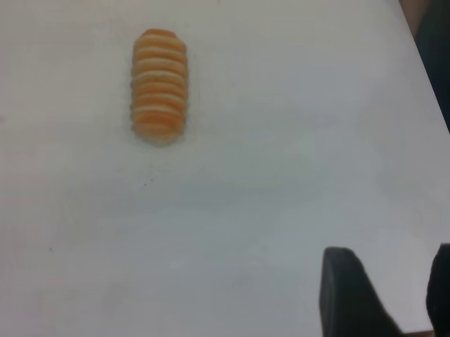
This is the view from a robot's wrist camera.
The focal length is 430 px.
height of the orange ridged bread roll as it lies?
4.4 centimetres
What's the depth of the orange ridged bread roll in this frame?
47.3 centimetres
